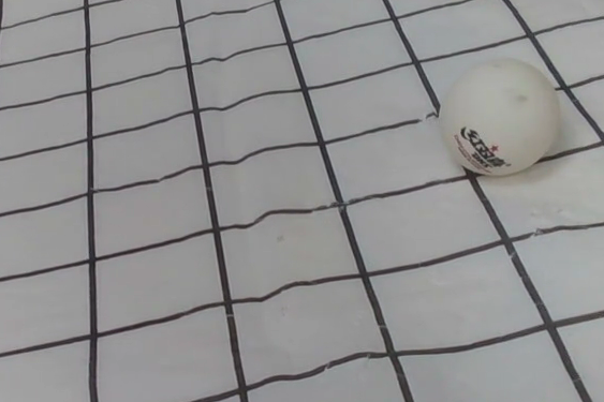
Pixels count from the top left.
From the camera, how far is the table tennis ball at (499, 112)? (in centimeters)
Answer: 31.9 centimeters.
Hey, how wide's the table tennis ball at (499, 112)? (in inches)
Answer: 1.5 inches.
